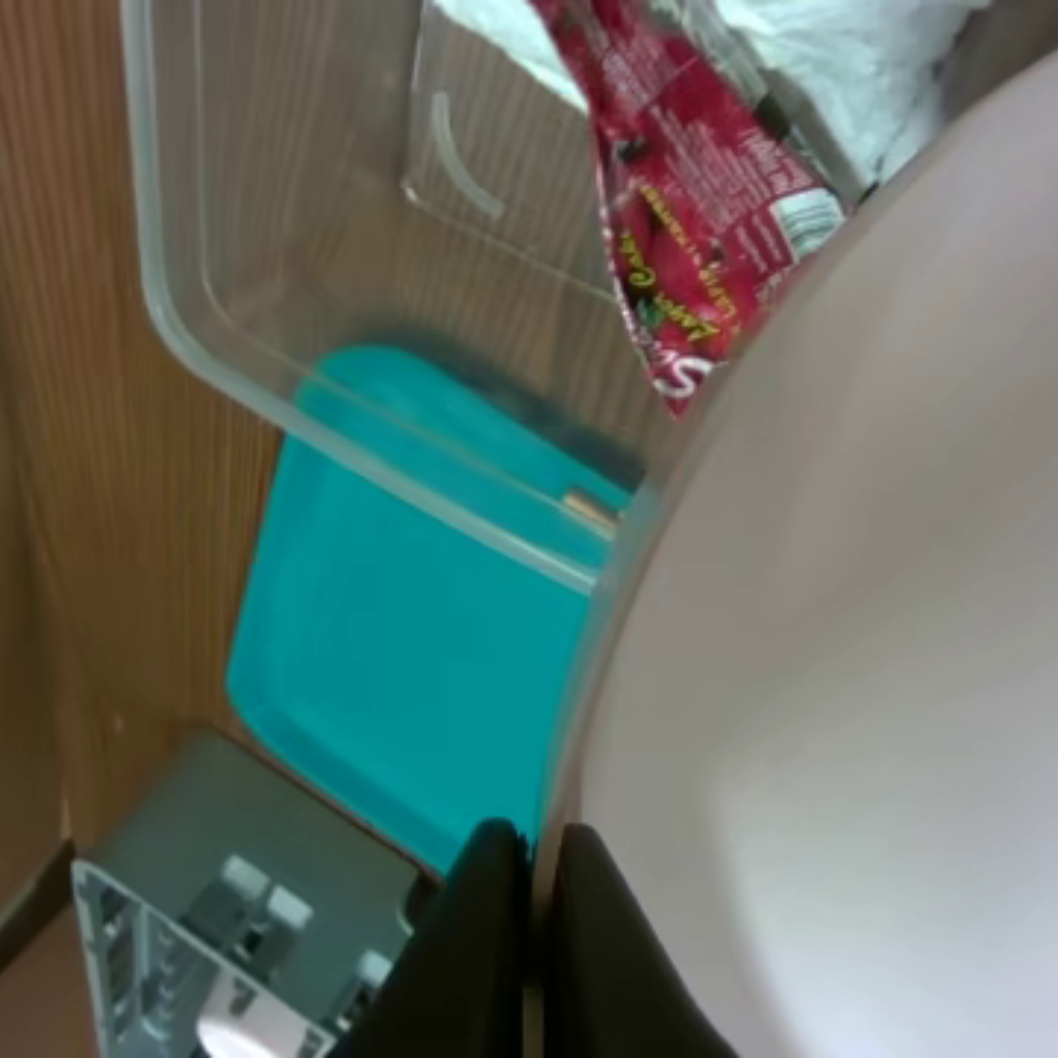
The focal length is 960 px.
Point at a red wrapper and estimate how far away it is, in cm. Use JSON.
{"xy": [721, 207], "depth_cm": 23.4}
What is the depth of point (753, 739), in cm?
11.1
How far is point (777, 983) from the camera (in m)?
0.116
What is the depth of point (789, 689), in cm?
11.2
